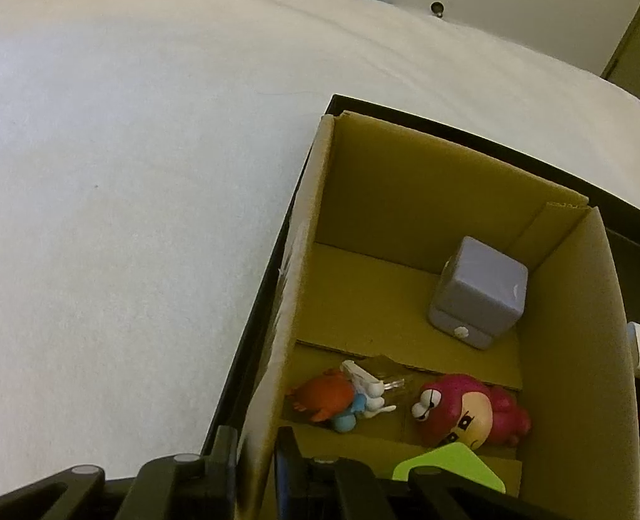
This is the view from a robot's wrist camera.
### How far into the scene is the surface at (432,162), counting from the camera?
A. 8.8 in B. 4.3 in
A. 8.8 in

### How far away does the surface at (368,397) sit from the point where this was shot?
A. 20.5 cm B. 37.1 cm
A. 20.5 cm

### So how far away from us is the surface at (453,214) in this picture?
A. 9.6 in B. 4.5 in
A. 9.6 in

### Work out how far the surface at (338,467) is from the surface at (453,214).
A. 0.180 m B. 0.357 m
A. 0.180 m

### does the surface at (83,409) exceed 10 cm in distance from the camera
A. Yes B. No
A. Yes

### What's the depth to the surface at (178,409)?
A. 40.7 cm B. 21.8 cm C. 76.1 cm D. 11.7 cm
B. 21.8 cm

